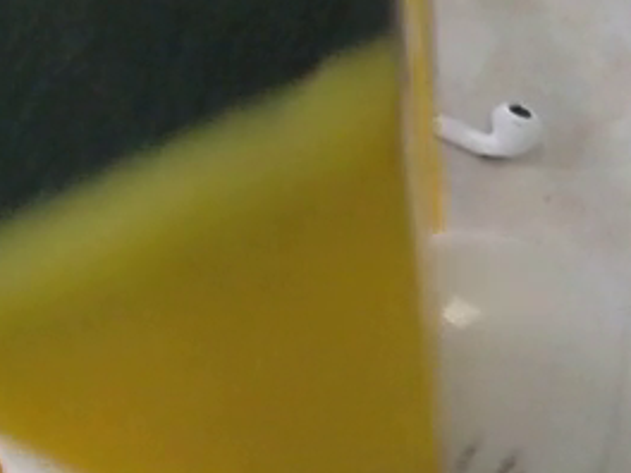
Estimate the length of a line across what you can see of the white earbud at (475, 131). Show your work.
Actual size ~ 3.0 cm
Edges: (438, 131), (541, 131)
Apparent size = 541 - 438 = 103 px
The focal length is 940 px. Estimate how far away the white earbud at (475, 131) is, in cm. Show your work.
Distance = focal length * actual size / apparent size = 940 * 3.0 / 103 = 27.4 cm
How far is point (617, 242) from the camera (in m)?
0.263
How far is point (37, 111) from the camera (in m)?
0.049
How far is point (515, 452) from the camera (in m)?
0.074
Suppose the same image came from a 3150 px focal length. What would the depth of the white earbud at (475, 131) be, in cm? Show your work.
Distance = focal length * actual size / apparent size = 3150 * 3.0 / 103 = 91.7 cm
